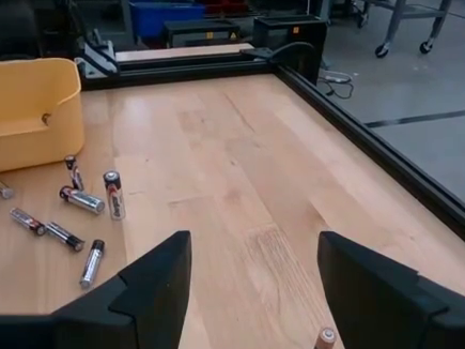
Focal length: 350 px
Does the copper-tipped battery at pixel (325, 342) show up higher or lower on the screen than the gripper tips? lower
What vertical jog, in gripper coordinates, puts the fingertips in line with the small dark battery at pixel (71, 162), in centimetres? down: 4.5
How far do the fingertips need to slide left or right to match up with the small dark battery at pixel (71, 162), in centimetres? left: 16.3
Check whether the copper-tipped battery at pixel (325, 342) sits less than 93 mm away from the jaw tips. no
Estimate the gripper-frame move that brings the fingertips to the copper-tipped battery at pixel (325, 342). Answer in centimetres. right: 5.0, then down: 10.7, then forward: 6.6
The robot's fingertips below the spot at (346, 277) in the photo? no
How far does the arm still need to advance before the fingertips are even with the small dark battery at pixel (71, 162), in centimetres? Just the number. 23.2
